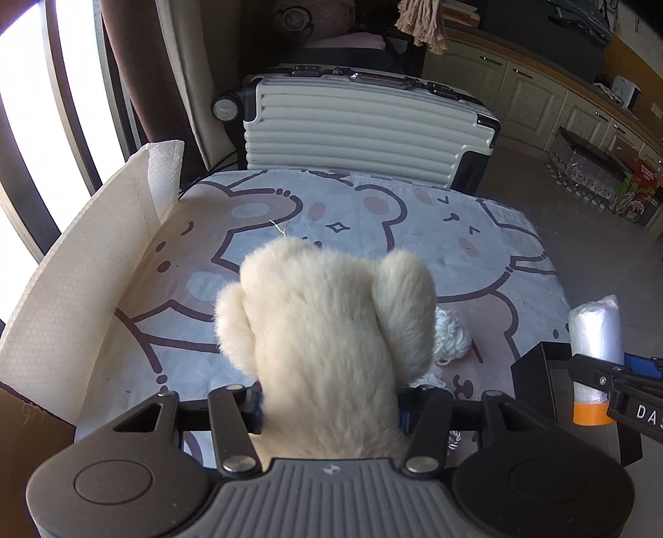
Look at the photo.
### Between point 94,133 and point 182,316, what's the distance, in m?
Roughly 0.397 metres in a straight line.

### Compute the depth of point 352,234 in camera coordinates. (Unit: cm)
47.0 centimetres, roughly.

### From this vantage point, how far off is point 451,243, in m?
It's roughly 0.477 metres from the lens.

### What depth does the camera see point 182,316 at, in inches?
Maybe 14.6 inches.

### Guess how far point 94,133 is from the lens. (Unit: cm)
It's roughly 37.0 centimetres from the lens.

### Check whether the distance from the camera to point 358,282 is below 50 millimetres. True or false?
false

